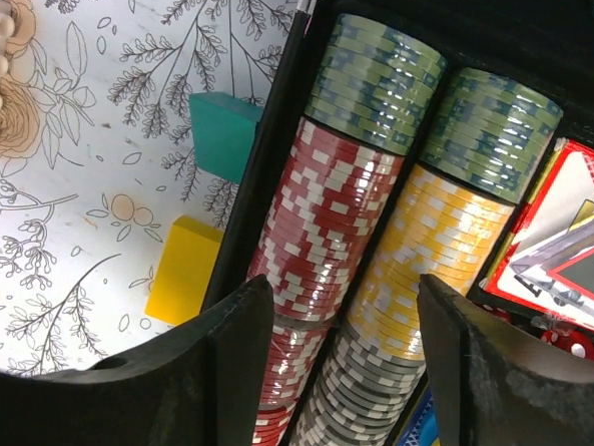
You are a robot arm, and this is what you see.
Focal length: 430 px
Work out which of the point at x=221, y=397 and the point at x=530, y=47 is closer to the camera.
Pretty sure it's the point at x=221, y=397.
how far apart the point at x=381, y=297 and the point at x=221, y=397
Around 3.2in.
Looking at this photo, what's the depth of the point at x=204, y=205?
8.1in, roughly.
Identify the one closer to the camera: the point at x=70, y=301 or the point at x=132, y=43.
The nearer one is the point at x=132, y=43.
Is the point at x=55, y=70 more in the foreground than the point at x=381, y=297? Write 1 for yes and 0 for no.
0
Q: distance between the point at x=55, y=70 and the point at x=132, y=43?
Looks like 1.4in.
